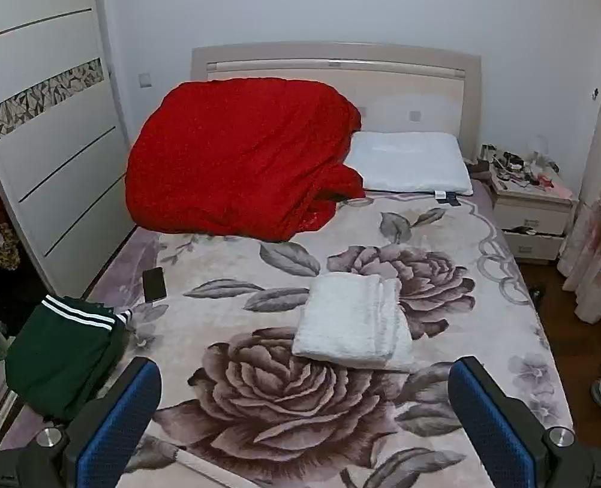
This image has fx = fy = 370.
(1) Is it the floral bed blanket at pixel (300, 446) or the folded white garment at pixel (351, 324) that's closer to the camera? Use a full sentence.
Solution: Checking the floral bed blanket at pixel (300, 446) against the folded white garment at pixel (351, 324), the one with less depth is the floral bed blanket.
(2) How far is the spot at (312, 222) from me, looking through this camera, in mm? Use a full sentence.
Solution: The spot at (312, 222) appears at a camera distance of 1216 millimetres.
(3) nearer the camera? the spot at (80, 15) or the spot at (318, 403)
Use a full sentence.
Solution: Out of the spot at (80, 15) and the spot at (318, 403), closest to the camera is the spot at (318, 403).
(4) How far off is the spot at (309, 424) from whoever took this picture, in mm? Use a full sentence.
Solution: From the lens, the spot at (309, 424) is about 628 millimetres away.
